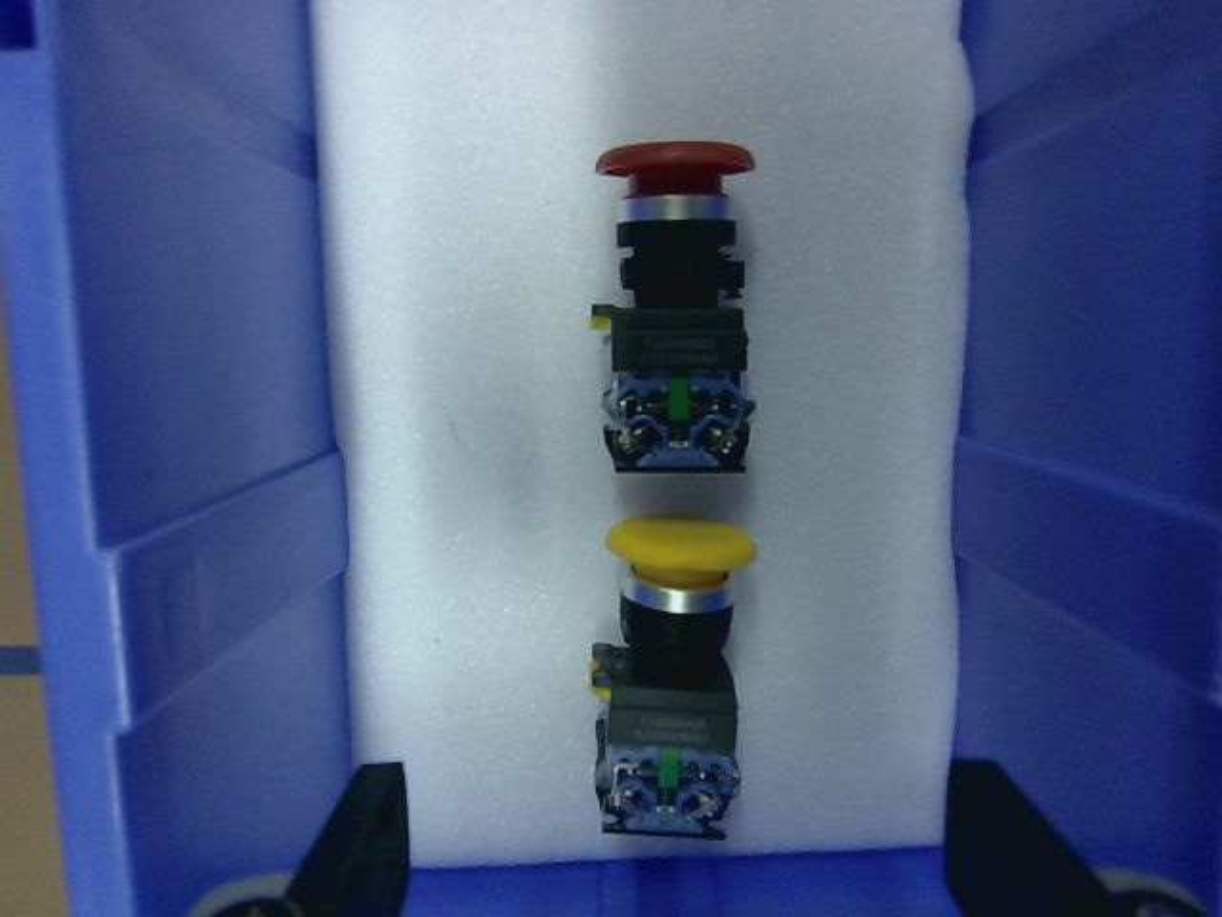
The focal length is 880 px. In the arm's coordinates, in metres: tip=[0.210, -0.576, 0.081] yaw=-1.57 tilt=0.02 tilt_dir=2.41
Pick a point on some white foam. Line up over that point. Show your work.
White foam: pixel (468, 115)
Where the gripper would land: (673, 688)
Offset right in the image ≈ -0.050 m
Offset up in the image ≈ 0.136 m
Image right, in the arm's axes = (cos(yaw), sin(yaw)) = (cos(-1.57), sin(-1.57)) = (0.001, -1.000)
Image up, in the arm's axes = (-sin(yaw), cos(yaw)) = (1.000, 0.001)
Move = offset right × image right + offset up × image up = -0.050 × (0.001, -1.000) + 0.136 × (1.000, 0.001) = (0.136, 0.050) m
New position = tip + move = (0.210, -0.576) + (0.136, 0.050) = (0.346, -0.526) m
Length of the move = √(0.136² + 0.050²) = 0.145 m
Lined up before the move (within 0.02 m)? 0.145 ≥ 0.02, so no
